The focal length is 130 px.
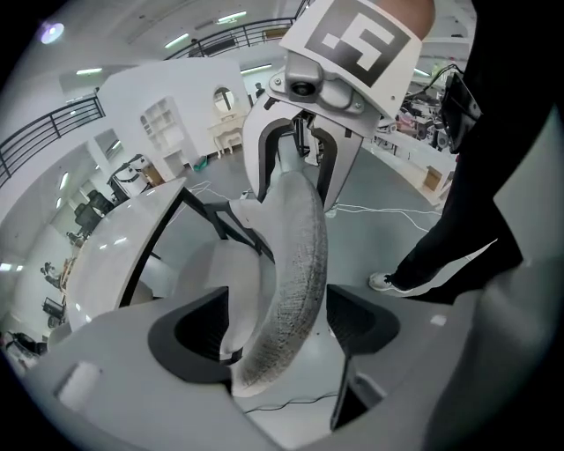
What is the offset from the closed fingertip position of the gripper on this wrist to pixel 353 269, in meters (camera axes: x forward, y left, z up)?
(0.700, -0.524, -0.261)

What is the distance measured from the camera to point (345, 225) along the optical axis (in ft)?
3.419

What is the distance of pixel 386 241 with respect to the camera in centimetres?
85.7

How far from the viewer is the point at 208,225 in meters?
1.442

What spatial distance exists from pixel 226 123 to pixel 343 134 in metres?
3.409

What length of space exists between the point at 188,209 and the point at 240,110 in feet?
8.524

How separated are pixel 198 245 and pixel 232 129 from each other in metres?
2.738

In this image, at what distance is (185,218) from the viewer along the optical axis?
1627mm

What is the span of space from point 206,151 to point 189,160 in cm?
54.7

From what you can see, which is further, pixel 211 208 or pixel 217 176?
pixel 217 176

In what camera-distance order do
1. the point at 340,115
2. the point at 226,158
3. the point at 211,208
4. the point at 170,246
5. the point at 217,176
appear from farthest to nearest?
the point at 226,158, the point at 217,176, the point at 170,246, the point at 211,208, the point at 340,115

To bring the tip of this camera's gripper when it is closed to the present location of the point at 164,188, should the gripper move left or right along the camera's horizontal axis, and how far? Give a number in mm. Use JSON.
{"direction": "left", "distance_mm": 446}

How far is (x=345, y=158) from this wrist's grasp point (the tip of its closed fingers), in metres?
0.127

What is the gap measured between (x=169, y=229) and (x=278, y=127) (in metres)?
2.111

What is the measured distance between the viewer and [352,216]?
3.551 ft

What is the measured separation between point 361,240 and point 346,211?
0.318 metres

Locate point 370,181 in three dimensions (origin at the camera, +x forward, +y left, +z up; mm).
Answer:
(1319, -1098, 491)

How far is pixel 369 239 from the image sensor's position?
911 mm

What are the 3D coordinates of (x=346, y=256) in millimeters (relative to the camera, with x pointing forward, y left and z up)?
(876, -507, -241)

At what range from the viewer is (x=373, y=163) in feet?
5.162

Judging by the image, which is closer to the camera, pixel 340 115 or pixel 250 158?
pixel 340 115

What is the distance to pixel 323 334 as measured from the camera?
1.998ft

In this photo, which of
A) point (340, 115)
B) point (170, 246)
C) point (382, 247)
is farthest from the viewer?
point (170, 246)

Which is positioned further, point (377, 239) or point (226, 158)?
point (226, 158)

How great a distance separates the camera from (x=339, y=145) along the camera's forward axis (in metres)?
0.102

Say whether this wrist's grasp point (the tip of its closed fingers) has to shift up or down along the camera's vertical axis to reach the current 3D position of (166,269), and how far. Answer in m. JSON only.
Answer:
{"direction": "down", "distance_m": 0.450}

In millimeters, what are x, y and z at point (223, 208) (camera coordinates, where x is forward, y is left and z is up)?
(472, 199, 58)
